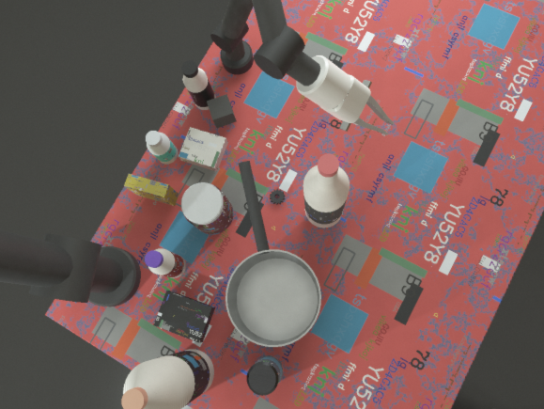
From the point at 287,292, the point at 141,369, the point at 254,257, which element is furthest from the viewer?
the point at 287,292

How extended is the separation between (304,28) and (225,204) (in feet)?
1.488

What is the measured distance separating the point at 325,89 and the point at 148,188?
0.403 m

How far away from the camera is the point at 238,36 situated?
92.7 cm

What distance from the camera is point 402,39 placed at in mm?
1039

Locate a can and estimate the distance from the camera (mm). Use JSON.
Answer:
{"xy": [265, 375], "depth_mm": 780}

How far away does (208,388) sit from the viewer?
908 mm

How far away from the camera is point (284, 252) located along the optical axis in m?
0.862

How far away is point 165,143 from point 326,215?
355mm

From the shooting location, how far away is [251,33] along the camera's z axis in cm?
107.3

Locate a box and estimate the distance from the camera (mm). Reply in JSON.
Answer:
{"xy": [184, 316], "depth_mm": 915}

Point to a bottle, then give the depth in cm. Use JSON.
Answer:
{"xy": [161, 147], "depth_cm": 94.7}

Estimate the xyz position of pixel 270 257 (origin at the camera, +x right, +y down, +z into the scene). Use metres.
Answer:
(-0.004, 0.102, 0.930)

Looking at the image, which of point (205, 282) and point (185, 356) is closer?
point (185, 356)

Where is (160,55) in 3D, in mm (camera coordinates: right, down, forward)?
(-431, -572, 1849)

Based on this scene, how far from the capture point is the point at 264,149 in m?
1.010

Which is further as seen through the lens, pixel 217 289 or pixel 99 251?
pixel 217 289

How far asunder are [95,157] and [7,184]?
0.349 meters

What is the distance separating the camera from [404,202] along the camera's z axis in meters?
0.960

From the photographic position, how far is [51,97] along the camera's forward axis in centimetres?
185.0
